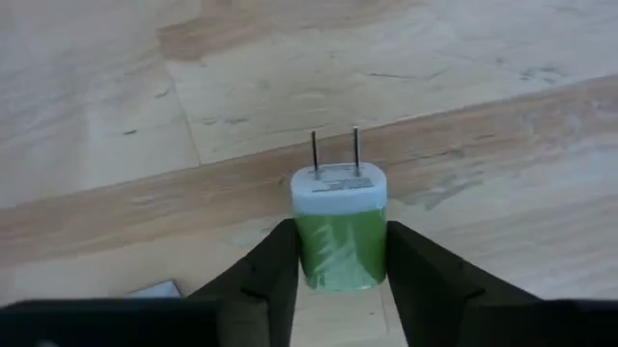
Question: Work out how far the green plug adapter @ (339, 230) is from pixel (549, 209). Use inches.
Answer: 3.6in

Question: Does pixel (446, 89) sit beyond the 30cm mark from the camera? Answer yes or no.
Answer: no

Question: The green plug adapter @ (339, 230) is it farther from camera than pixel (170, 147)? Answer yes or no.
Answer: no

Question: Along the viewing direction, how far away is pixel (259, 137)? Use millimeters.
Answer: 115mm

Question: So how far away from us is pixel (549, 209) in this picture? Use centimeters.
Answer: 12.1cm

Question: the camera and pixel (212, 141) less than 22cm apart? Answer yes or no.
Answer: yes

